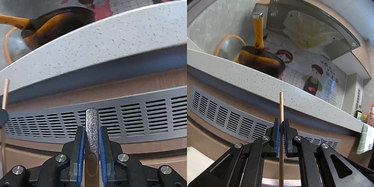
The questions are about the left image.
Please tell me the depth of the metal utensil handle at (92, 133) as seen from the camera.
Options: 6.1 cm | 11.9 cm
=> 11.9 cm
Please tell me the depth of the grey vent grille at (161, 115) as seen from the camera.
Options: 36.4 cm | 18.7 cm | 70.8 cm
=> 18.7 cm
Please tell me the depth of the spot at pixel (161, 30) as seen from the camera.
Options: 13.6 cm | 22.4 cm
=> 13.6 cm
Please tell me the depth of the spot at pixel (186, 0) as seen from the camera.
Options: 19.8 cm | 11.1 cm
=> 11.1 cm
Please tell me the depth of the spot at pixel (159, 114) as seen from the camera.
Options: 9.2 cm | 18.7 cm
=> 18.7 cm
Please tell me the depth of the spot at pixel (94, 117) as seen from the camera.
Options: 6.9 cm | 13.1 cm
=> 13.1 cm
